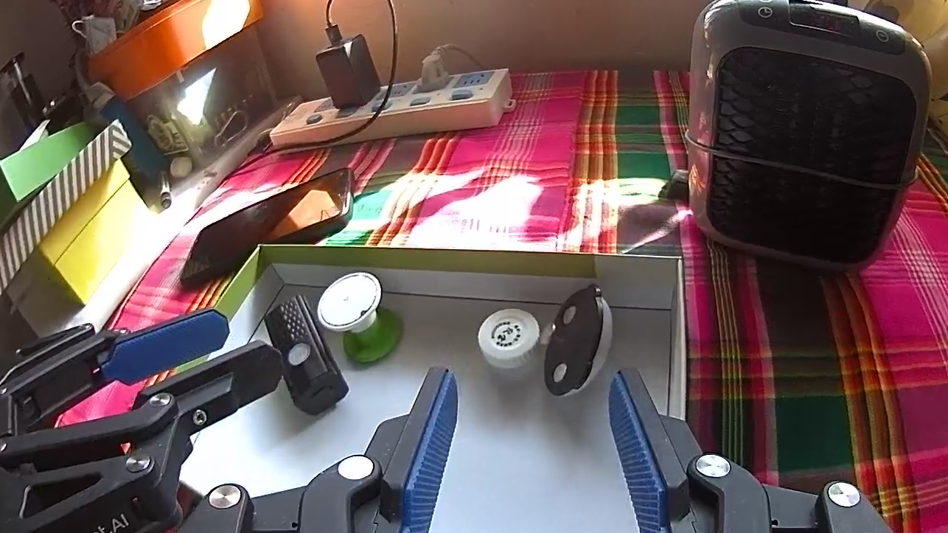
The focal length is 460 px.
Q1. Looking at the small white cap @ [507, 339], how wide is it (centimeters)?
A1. It measures about 2.6 cm.

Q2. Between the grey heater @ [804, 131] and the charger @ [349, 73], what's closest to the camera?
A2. Pretty sure it's the grey heater.

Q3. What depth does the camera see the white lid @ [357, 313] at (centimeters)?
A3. The camera is 19.5 cm from the white lid @ [357, 313].

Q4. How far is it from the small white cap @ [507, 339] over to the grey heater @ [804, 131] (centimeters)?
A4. Around 15.6 cm, point to point.

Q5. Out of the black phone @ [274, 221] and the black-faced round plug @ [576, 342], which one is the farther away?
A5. I think the black phone.

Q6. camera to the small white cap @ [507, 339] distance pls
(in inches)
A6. 7.4 in, roughly.

